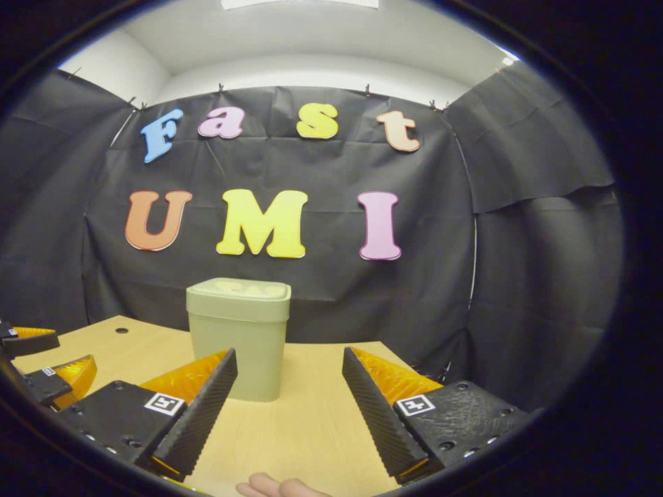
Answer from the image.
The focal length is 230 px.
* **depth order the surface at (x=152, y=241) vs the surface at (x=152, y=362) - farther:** the surface at (x=152, y=241)
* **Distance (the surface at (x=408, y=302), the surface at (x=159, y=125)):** 153.3 centimetres
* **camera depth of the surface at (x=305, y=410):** 36.3 centimetres
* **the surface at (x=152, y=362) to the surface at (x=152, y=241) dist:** 55.9 centimetres
